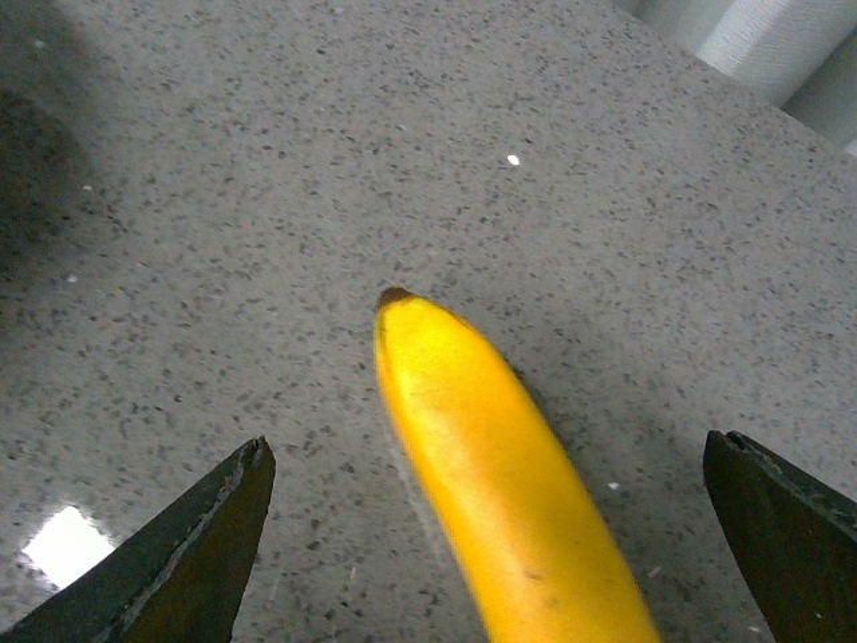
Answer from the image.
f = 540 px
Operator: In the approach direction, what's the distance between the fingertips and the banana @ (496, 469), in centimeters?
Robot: 0.8 centimeters.
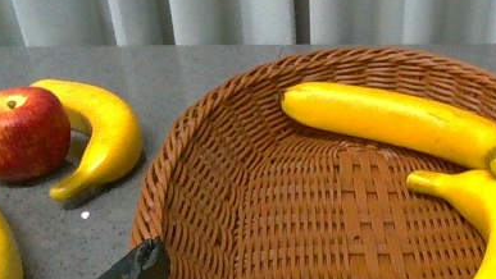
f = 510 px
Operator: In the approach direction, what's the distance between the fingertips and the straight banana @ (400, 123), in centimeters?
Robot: 25.7 centimeters.
